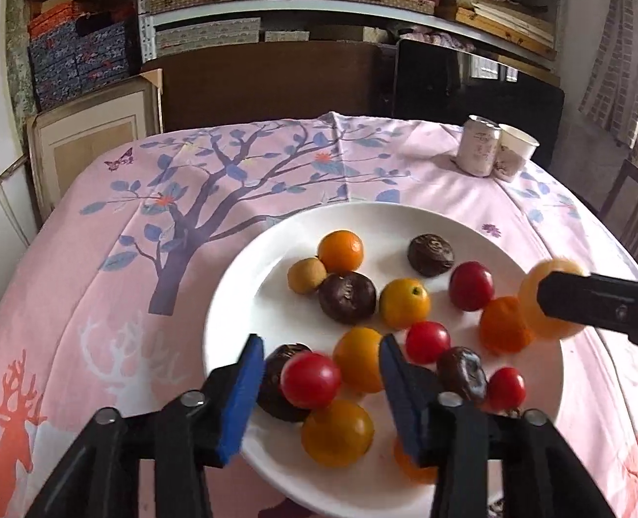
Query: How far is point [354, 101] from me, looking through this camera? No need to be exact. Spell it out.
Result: one hundred four centimetres
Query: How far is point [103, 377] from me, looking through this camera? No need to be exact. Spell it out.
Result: seventeen centimetres
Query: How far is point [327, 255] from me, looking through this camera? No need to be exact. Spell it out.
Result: twenty-three centimetres
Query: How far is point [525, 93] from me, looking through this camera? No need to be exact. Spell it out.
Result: ninety-eight centimetres
